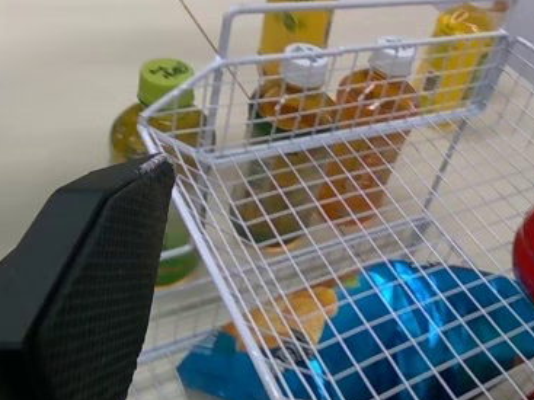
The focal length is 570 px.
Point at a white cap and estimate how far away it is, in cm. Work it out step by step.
Location: (312, 72)
Opposite edges: (281, 66), (331, 66)
Apparent size = 331 − 281 = 50 px
Physical size ≈ 2.9 cm
Distance from the camera = focal length × physical size ÷ apparent size = 570 × 2.9 ÷ 50 = 33.1 cm
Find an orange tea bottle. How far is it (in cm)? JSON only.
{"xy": [376, 93], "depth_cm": 38.2}
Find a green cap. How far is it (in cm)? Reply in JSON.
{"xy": [163, 73], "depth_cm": 29.4}
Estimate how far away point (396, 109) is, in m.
0.393
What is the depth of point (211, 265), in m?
0.175
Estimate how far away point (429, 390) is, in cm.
25.8
